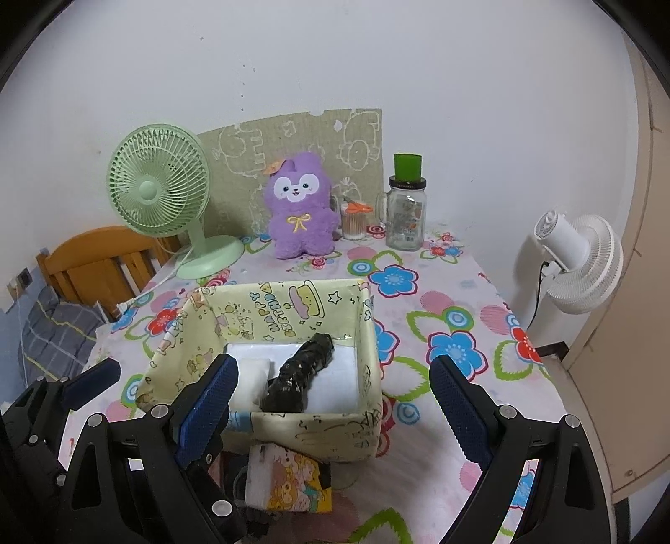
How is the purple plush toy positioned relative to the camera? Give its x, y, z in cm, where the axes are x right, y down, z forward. (-5.5, -12.2, 47.6)
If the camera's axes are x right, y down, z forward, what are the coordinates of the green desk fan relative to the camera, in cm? (-28.4, -18.6, 32.2)
